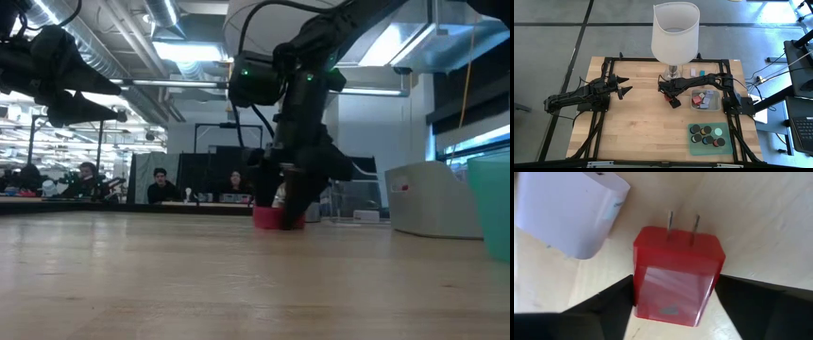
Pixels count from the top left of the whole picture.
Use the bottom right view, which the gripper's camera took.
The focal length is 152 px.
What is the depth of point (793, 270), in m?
0.09
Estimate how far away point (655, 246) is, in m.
0.08
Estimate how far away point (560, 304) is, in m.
0.15
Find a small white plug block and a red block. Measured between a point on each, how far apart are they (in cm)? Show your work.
Small white plug block: at (569, 211), depth ~ 6.6 cm
Red block: at (674, 277), depth ~ 8.4 cm
Offset across the image ~ 5.7 cm
Depth offset = 8.4 - 6.6 = 1.8 cm
Distance = sqrt(offset across the image**2 + depth offset**2) = sqrt(5.7**2 + 1.8**2) = 6.0 cm
